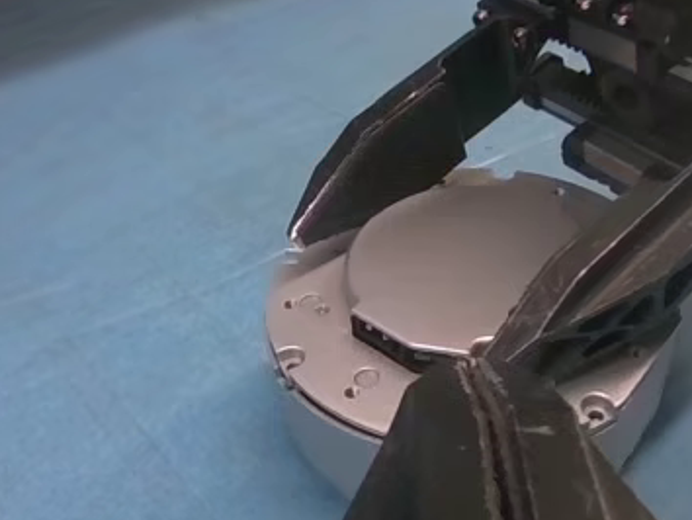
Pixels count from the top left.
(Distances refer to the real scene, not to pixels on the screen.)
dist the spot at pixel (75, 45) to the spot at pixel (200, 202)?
Approx. 216 mm

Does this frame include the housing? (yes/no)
Yes

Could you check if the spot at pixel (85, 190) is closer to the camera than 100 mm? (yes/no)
No

